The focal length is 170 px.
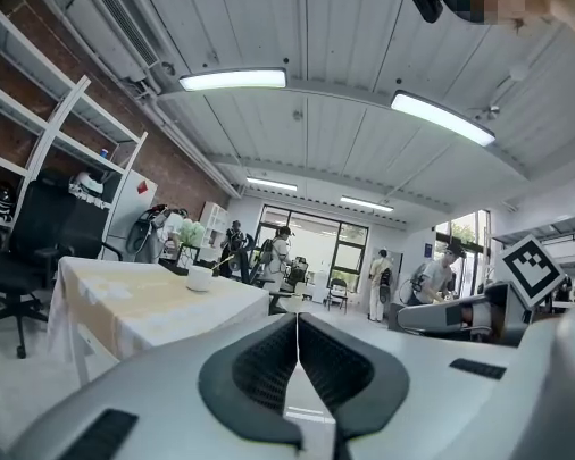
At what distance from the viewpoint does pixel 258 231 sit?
4914mm

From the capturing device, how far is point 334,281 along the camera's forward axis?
4.475 metres

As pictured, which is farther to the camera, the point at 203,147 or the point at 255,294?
the point at 203,147

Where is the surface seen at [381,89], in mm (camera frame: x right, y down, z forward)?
(975, -1502, 1369)

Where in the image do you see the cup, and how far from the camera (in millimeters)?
[201, 278], 643 millimeters

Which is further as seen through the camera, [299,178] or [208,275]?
[299,178]

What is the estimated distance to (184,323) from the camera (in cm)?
36.5

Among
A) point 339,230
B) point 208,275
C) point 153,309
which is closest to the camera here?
point 153,309

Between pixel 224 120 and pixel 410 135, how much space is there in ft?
9.344

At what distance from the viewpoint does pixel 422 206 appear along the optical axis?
308.0 centimetres

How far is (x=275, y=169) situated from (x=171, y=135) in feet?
6.864

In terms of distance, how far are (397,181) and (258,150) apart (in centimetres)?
278.4

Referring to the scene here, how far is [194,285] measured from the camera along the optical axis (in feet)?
2.065

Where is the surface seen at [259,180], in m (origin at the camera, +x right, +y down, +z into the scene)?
(-0.625, -1.117, 3.732)

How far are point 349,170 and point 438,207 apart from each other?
7.277 ft

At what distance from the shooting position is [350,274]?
4.542 m

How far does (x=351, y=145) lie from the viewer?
2427 millimetres

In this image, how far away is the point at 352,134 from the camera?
7.192 ft
